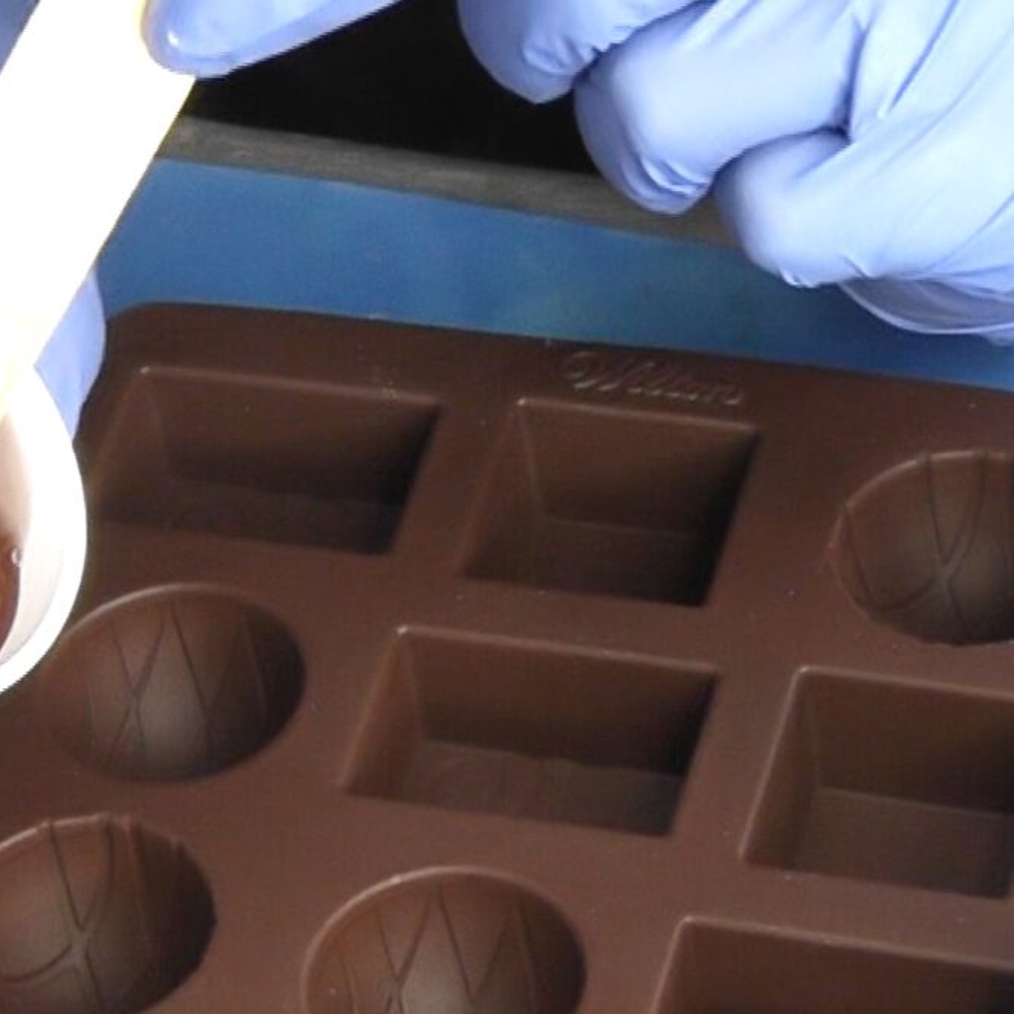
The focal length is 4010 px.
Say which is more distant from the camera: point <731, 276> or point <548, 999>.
point <731, 276>
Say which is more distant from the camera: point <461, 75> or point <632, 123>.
point <461, 75>
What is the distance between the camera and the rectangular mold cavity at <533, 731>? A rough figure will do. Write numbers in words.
four hundred sixty-nine millimetres
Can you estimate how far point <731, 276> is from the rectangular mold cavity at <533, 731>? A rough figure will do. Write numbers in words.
seventy-eight millimetres
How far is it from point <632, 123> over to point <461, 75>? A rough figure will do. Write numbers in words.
eighty-four millimetres
